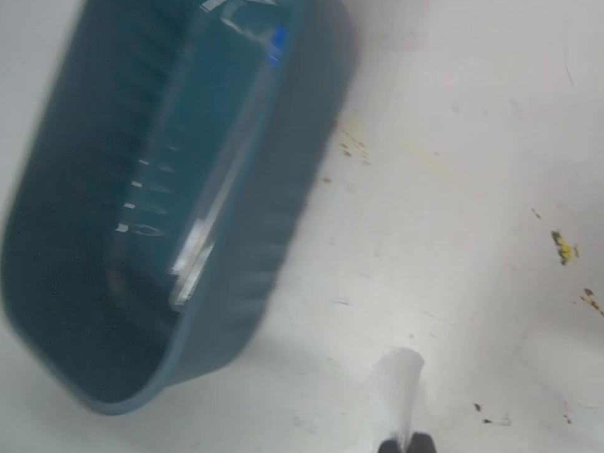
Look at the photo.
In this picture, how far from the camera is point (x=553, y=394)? about 16.0 centimeters
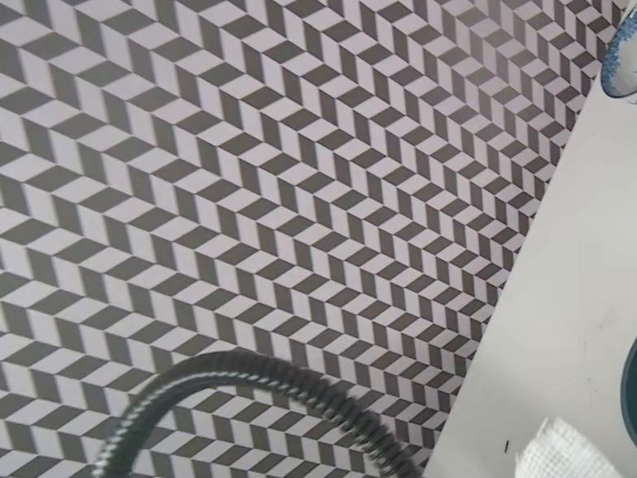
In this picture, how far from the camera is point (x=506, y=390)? about 53.3 centimeters
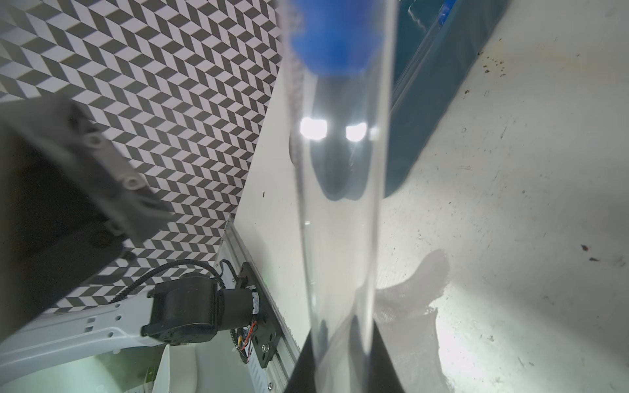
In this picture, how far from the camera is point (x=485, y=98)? about 18.0 centimeters
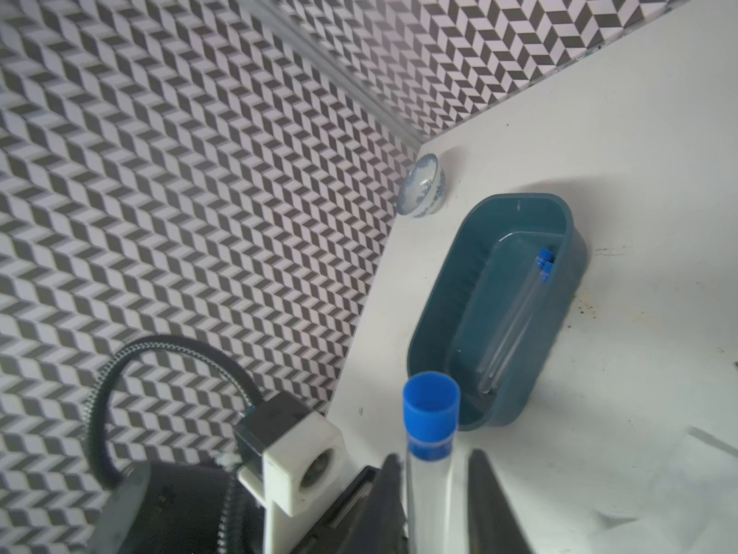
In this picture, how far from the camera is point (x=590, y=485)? about 22.5 centimeters
